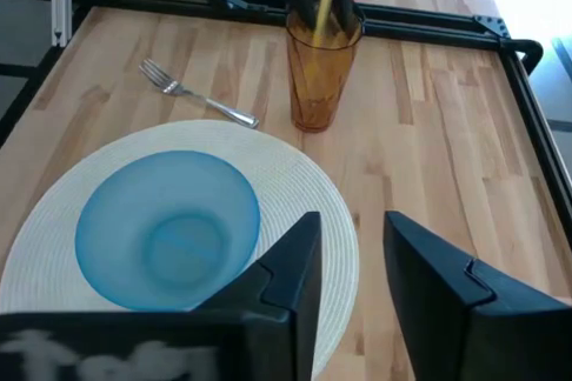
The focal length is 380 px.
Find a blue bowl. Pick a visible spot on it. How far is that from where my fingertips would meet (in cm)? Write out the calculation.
Where the fingertips would meet: pixel (361, 232), depth ≈ 10.9 cm
Blue bowl: pixel (170, 220), depth ≈ 44.2 cm
Forward = object depth − fingertip depth = 44.2 − 10.9 = 33.3 cm
Right of the fingertips ≈ -18.9 cm
Down from the fingertips ≈ 4.4 cm
Distance = √(forward² + right² + down²) = √(33.3² + (-18.9)² + 4.4²) = 38.5 cm
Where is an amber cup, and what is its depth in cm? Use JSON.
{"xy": [319, 61], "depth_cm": 42.6}
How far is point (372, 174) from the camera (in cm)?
51.5
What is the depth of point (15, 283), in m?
0.39
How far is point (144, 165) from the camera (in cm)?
41.1
